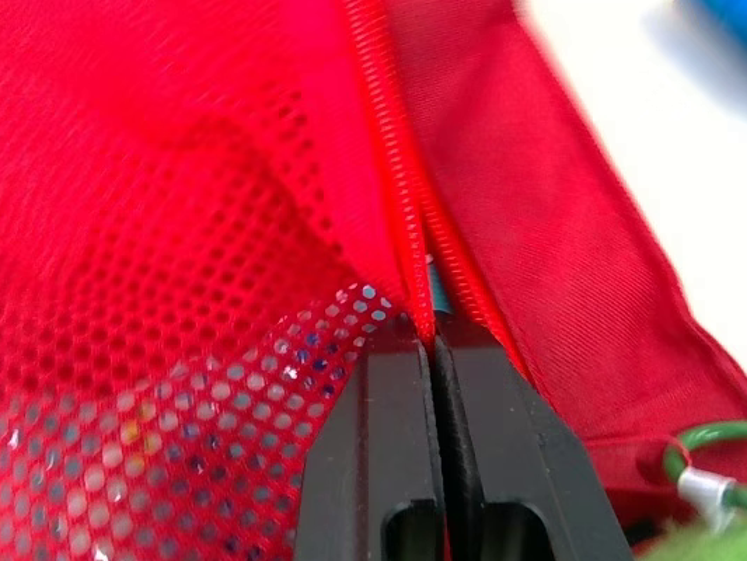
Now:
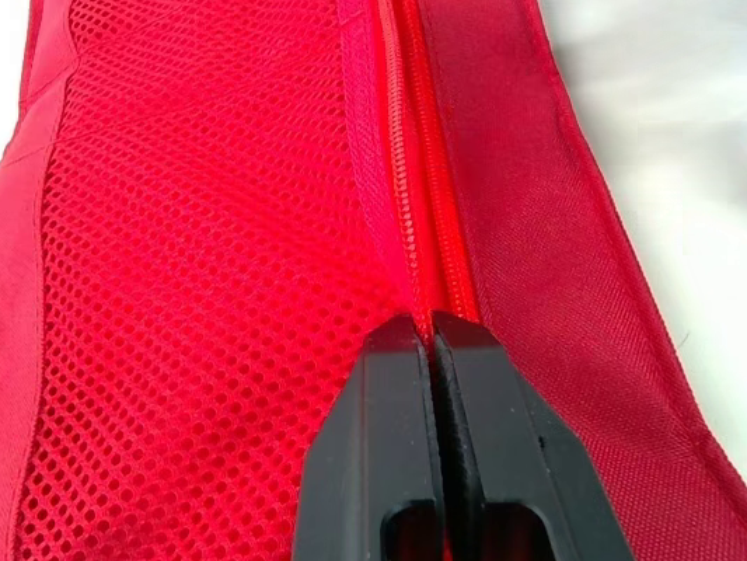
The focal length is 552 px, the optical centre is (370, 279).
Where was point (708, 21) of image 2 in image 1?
out of view
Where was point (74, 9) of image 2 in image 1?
out of view
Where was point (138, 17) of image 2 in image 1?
out of view
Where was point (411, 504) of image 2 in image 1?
on the gripper
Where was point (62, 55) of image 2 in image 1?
out of view
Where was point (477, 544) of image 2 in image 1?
on the gripper
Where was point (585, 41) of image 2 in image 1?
out of view
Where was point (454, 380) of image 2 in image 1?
on the gripper
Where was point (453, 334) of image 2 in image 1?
on the gripper
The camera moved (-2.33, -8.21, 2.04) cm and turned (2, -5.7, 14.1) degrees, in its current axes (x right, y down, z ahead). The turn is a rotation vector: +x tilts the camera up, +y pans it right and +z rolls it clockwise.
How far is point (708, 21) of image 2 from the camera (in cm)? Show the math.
Match in image 1: out of view, so can't triangulate
Depth ≈ 14.0 cm
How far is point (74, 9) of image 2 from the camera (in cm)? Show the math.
Match in image 1: out of view, so can't triangulate
Depth ≈ 17.4 cm
